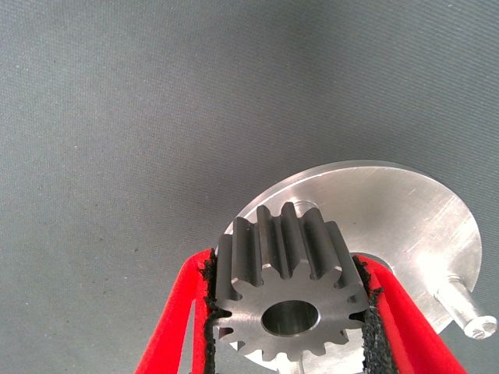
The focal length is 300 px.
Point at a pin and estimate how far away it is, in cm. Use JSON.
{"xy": [468, 310], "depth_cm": 13.5}
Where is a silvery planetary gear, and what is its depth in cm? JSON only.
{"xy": [287, 292], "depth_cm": 7.5}
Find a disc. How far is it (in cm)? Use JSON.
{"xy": [405, 226], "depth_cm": 13.3}
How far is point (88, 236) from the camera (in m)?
0.136
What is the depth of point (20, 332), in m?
0.159
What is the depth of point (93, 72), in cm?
10.7
